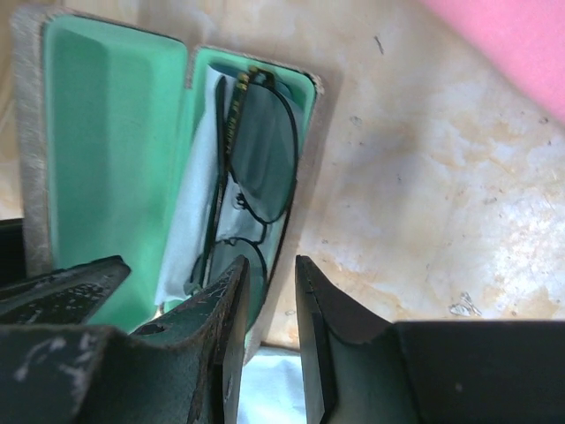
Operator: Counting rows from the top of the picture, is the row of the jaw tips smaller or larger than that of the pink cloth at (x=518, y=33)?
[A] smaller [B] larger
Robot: B
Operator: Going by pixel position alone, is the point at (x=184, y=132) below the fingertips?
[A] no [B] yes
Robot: A
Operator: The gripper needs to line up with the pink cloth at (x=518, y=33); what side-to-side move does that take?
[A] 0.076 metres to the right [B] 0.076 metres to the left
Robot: A
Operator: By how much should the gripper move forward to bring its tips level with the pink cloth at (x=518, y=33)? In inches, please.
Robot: 1.1 inches
